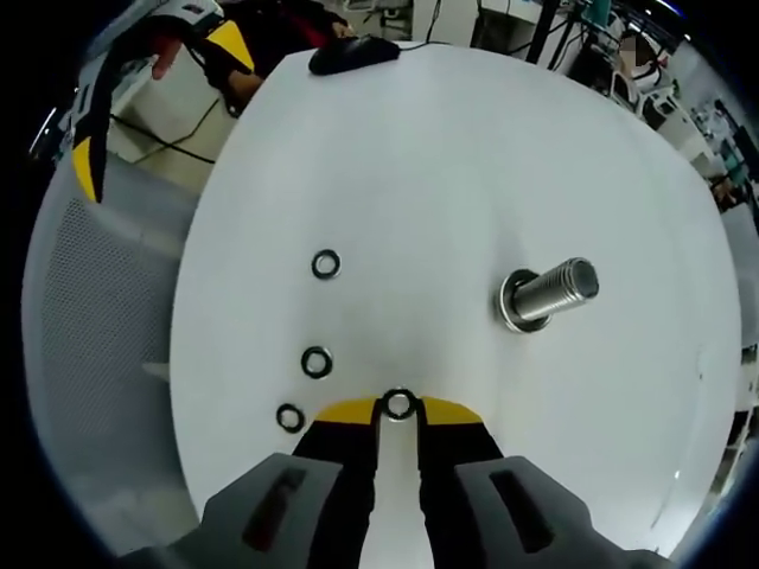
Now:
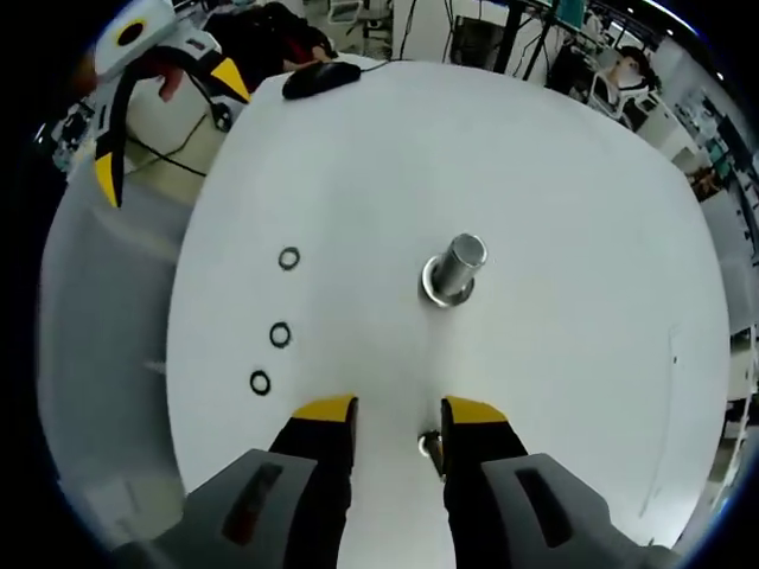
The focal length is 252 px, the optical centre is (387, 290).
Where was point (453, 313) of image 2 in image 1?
[529, 339]
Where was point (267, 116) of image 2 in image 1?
[289, 94]
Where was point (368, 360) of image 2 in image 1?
[428, 395]
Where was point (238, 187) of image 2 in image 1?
[257, 173]
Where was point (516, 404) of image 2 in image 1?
[573, 432]
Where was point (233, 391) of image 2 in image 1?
[254, 425]
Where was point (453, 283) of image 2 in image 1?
[539, 309]
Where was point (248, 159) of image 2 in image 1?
[268, 140]
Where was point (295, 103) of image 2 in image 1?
[324, 80]
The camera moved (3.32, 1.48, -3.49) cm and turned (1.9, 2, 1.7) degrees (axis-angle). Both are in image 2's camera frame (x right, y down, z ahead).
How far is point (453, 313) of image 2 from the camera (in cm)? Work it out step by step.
In image 1: (529, 339)
Lens distortion: too large to triangulate
Depth ≈ 17.3 cm
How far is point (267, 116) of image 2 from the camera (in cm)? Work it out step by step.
In image 1: (289, 94)
Lens distortion: too large to triangulate
Depth ≈ 24.0 cm
